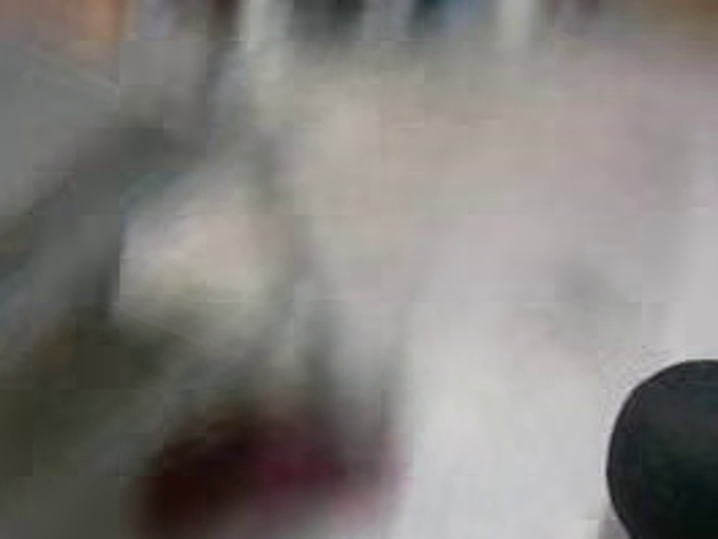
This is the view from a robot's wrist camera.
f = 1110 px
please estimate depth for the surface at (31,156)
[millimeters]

~818 mm

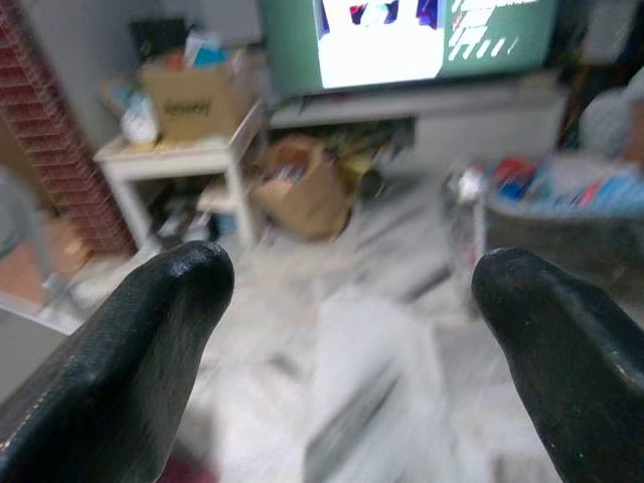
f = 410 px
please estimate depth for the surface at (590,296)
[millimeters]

~72 mm

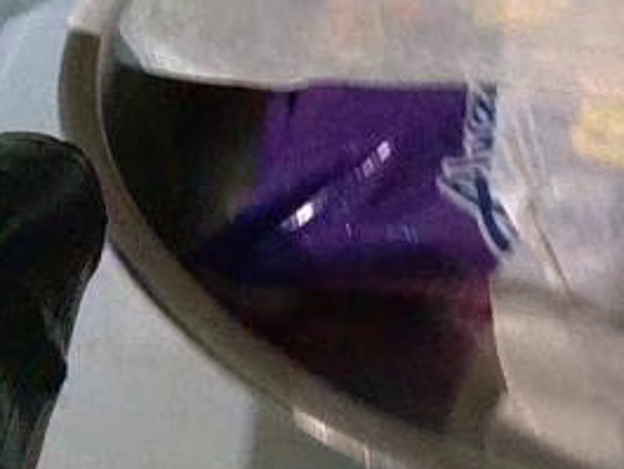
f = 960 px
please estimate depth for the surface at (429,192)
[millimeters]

~142 mm

